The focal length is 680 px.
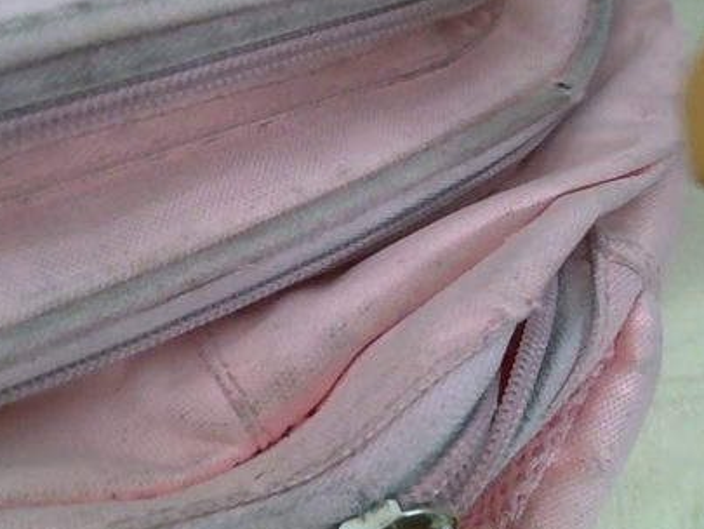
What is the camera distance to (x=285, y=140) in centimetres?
9.8

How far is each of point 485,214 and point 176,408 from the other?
51mm

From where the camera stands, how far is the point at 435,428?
0.260 feet

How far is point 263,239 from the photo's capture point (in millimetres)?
92

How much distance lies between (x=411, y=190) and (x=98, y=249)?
4.4 centimetres

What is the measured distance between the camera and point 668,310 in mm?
218

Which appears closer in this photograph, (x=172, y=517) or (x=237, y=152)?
(x=172, y=517)

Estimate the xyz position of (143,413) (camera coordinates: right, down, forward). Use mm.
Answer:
(-27, 19, 90)

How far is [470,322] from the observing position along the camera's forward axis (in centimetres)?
8.4

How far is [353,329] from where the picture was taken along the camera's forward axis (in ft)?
0.298

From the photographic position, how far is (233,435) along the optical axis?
8.7 centimetres

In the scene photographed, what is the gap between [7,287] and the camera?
82 mm

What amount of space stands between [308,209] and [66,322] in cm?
3.4

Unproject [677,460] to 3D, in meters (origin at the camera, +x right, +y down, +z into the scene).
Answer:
(0.101, 0.061, 0.201)

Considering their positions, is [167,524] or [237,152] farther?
[237,152]

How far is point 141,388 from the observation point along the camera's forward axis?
9.2 centimetres

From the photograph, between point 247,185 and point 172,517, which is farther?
point 247,185

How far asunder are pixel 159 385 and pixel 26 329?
1.8cm

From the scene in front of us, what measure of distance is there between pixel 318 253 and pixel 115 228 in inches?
1.05

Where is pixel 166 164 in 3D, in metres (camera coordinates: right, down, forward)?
(-0.024, -0.013, 0.093)
